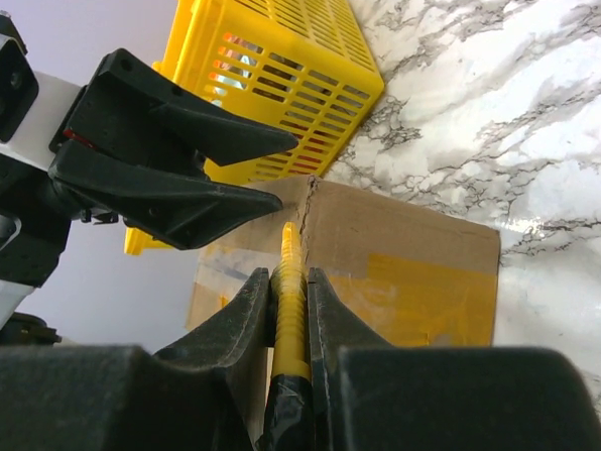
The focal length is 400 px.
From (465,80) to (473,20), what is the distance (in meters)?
0.062

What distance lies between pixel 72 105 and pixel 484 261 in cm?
30.9

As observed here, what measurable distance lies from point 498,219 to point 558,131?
7.9 centimetres

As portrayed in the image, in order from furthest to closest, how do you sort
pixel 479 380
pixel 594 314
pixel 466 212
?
pixel 466 212
pixel 594 314
pixel 479 380

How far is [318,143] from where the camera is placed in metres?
0.535

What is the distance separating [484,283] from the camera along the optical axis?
307 millimetres

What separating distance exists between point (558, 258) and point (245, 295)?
0.840 ft

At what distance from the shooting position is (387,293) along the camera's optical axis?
0.874ft

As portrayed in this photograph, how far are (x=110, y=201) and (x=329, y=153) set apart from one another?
37.2cm

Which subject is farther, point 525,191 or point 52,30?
point 52,30

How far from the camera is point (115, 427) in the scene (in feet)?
0.105

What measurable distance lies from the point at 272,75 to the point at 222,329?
386 millimetres

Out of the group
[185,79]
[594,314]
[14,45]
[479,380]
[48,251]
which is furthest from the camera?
[185,79]

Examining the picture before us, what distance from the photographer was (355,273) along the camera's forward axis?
25.4 cm

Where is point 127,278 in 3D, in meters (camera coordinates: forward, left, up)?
(0.874, 0.380, -0.117)

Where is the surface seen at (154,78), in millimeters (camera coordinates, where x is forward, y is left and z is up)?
(247, 91, 92)

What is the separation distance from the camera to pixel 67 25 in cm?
74.3

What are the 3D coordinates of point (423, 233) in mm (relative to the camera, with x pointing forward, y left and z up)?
(280, -87, -6)

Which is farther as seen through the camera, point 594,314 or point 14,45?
point 594,314

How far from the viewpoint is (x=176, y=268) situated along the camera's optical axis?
0.917 metres

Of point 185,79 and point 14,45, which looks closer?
point 14,45

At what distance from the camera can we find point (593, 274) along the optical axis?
253 millimetres

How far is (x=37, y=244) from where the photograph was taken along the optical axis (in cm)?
31.1
